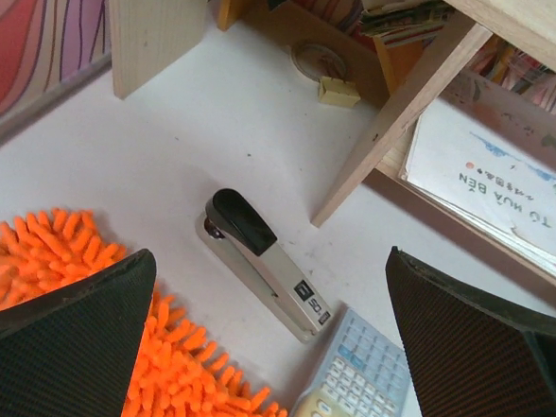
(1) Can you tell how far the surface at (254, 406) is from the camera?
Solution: It's about 26.4 cm away.
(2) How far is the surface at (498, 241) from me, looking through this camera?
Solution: Somewhere near 28.9 cm.
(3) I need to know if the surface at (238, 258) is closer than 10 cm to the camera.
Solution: Nope.
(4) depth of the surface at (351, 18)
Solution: About 60.8 cm.
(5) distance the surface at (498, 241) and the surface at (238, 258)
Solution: That's roughly 21.5 cm.
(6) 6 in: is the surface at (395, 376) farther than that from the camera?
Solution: Yep.
